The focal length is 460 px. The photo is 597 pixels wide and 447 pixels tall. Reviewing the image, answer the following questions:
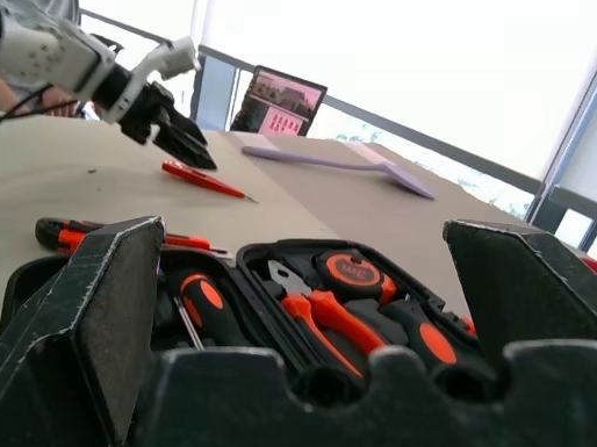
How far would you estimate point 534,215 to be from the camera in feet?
3.044

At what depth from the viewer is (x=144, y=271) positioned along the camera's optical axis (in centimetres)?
8.8

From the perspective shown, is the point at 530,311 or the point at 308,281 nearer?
the point at 530,311

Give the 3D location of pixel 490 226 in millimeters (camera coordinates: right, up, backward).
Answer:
(36, -1, -88)

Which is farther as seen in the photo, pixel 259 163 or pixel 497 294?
pixel 259 163

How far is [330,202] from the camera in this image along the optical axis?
1.939ft

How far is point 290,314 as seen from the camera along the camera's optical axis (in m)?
0.303

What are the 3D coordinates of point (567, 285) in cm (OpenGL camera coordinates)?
(3.8, -0.9, -6.6)

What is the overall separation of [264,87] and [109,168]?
2.539 feet

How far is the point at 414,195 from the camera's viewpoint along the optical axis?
71.3cm

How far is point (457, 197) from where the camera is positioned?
75.6cm

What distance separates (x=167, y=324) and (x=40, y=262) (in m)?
0.088

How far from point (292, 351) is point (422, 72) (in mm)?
929

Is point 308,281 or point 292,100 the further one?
point 292,100

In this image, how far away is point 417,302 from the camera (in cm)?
35.2

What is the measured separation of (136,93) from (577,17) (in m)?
0.811

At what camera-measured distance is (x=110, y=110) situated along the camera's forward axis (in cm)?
43.8

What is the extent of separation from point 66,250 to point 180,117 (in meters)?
0.206

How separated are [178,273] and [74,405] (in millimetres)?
272

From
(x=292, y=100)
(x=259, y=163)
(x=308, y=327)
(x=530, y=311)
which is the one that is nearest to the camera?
(x=530, y=311)

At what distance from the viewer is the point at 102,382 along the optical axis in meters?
0.062

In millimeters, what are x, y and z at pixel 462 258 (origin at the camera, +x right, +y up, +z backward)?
(34, -7, -97)

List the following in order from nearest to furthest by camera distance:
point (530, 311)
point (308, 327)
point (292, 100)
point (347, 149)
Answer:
point (530, 311) < point (308, 327) < point (347, 149) < point (292, 100)
